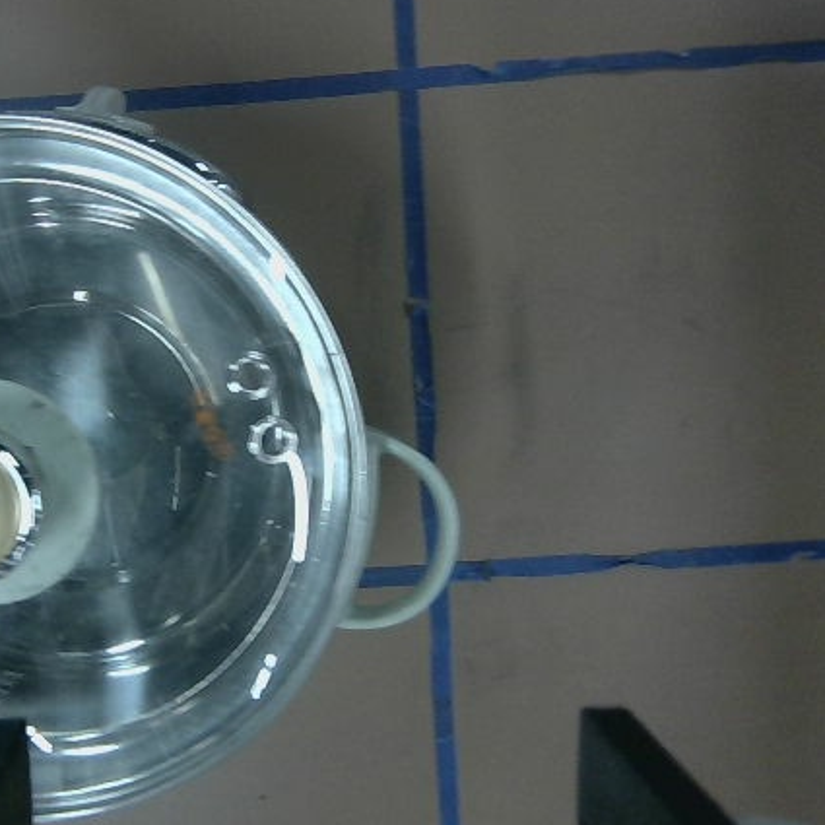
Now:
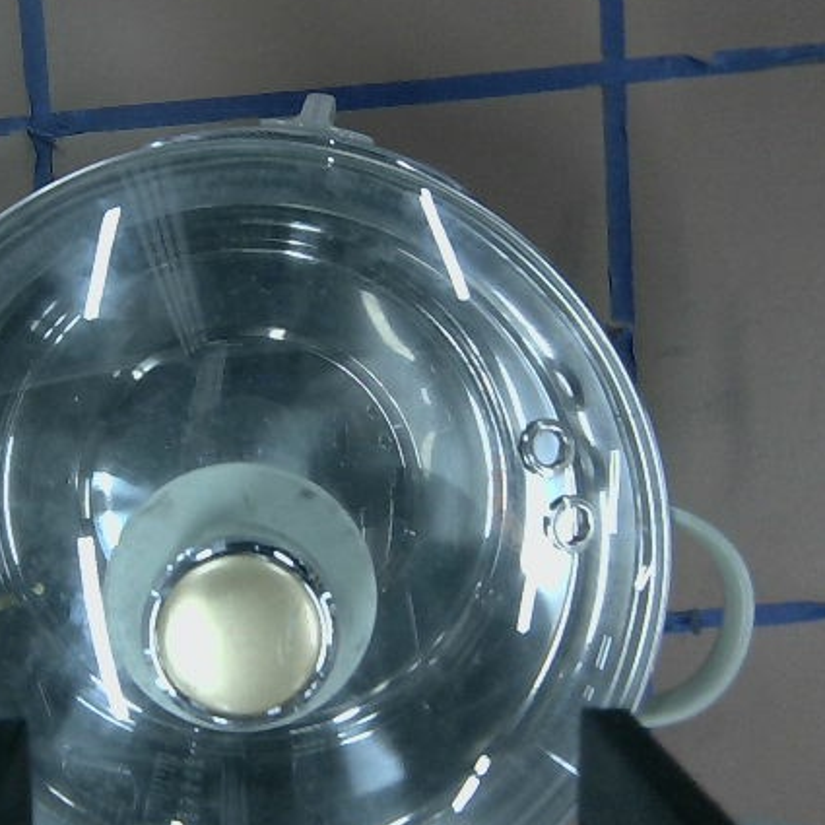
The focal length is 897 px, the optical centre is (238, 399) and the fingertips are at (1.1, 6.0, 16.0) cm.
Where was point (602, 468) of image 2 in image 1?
[310, 397]
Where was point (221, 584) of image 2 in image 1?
out of view
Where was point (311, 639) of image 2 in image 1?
[15, 514]
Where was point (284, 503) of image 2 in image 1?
[17, 410]
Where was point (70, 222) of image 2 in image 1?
out of view
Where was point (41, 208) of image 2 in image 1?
out of view
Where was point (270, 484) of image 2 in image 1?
[8, 395]
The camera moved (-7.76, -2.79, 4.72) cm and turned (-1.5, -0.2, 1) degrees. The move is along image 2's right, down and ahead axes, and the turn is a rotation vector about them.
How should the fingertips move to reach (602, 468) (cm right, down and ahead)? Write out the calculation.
Same point in image 1: (310, 397)
Lens distortion: small
Without the rotation = (310, 397) rotated by (1.5, 0.2, -1) degrees = (313, 372)
Shift in x = 313 - 602 = -289 px
Pixels from centre = 313 - 238 = 75 px
Depth = (focal length * move right - pixels from centre * move ahead) / shift = (897 * (-7.76) - 75 * 4.72) / (-289) = (-6960.72 - 354) / (-289) = -7314.72 / (-289) = 25.3 cm
Right of the camera = (x - centre x) * depth / focal length = (602 - 238) * 25.3 / 897 = 10.3 cm
Down from the camera = (y - centre y) * depth / focal length = (468 - 399) * 25.3 / 897 = 1.9 cm
Offset = (right, down, depth) - fingertips = (10.3, 1.9, 25.3) - (1.1, 6.0, 16.0) = (9.2, -4.1, 9.3) cm
Between the fingers? no
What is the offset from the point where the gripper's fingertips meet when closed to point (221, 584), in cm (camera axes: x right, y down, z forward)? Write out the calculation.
Same point in image 1: out of view, so can't triangulate
Estimated depth: about 20.2 cm
Right of the camera = (x - centre x) * depth / focal length = (221 - 238) * 20.2 / 897 = -0.4 cm
Down from the camera = (y - centre y) * depth / focal length = (584 - 399) * 20.2 / 897 = 4.2 cm
Offset = (right, down, depth) - fingertips = (-0.4, 4.2, 20.2) - (1.1, 6.0, 16.0) = (-1.5, -1.8, 4.2) cm
Between the fingers? no
